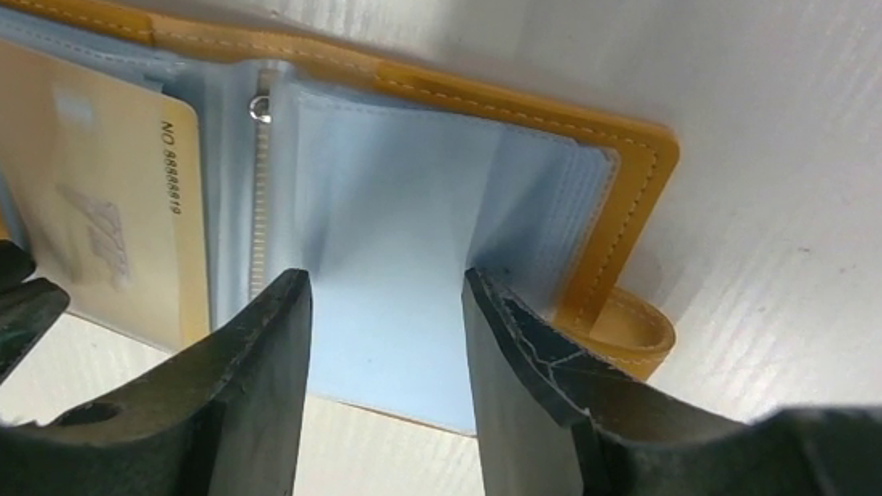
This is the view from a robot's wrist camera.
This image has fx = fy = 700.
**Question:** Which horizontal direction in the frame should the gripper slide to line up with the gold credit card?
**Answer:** Left

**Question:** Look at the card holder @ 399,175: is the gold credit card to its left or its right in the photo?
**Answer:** Left

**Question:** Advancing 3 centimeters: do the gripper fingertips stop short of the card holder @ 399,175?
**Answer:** No

